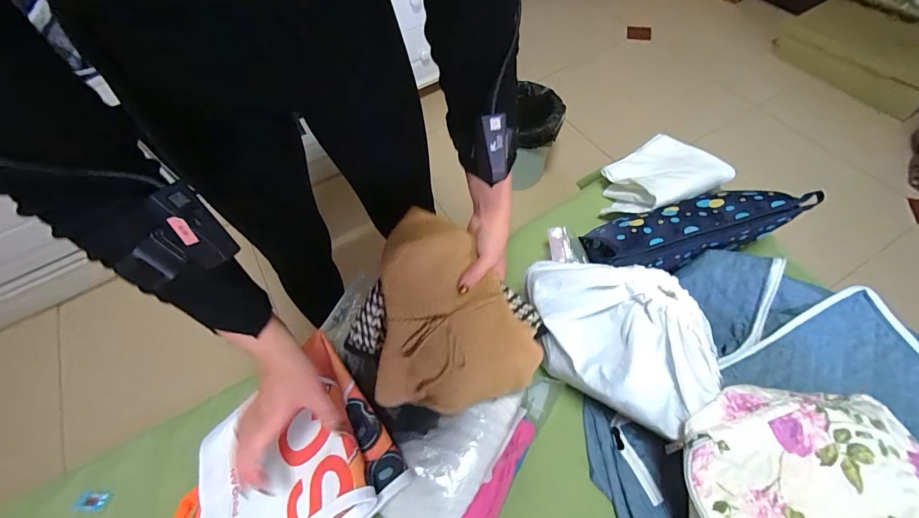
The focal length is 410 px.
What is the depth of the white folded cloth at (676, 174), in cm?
72.2
